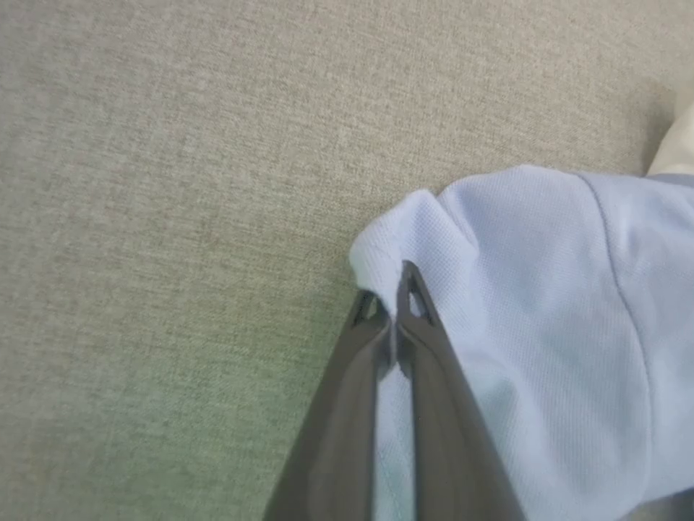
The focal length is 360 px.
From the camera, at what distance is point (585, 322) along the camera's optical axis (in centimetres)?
10.6

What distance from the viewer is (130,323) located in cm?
11.3

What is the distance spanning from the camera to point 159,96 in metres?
0.121

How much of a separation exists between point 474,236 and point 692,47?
0.198 metres

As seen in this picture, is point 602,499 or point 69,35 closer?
point 602,499

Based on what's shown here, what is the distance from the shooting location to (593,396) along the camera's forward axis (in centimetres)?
10.2

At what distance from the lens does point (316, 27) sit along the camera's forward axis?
132 millimetres

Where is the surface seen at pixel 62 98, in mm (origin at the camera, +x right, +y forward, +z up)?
(-93, 118, 53)

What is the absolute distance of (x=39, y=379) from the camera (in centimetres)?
10.8

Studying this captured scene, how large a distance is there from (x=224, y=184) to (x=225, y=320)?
4.4 centimetres

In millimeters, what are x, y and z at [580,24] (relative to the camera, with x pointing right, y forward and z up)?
(115, 155, 117)

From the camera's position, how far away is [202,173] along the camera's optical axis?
12.0 centimetres

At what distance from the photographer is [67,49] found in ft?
0.394

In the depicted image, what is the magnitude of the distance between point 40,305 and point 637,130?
0.245 m

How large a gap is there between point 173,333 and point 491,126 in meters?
0.139

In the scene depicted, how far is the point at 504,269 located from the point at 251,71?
0.113 m

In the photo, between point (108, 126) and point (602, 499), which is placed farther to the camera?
point (108, 126)

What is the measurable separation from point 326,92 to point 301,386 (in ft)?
0.341

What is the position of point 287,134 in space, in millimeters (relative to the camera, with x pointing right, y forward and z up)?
(-21, 125, 45)

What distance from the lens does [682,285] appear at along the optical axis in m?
0.101
